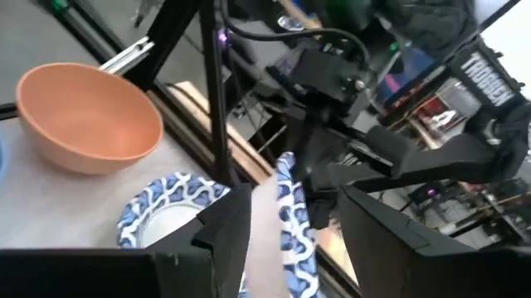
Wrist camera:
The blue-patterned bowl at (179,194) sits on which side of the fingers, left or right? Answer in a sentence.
The answer is left.

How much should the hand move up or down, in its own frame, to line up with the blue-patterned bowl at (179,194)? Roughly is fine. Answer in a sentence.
You'd move 12 cm down.

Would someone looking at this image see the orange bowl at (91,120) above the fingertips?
Yes.

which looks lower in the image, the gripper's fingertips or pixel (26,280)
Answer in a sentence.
In the image, pixel (26,280) appears lower than the gripper's fingertips.

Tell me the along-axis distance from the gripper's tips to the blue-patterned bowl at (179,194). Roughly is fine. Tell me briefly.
Around 22 cm forward.

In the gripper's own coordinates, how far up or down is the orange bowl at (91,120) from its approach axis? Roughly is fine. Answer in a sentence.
It's 3 cm down in the gripper's frame.

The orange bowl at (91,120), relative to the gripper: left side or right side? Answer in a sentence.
I'd say left.

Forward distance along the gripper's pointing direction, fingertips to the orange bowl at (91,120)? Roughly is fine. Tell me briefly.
25 cm ahead.

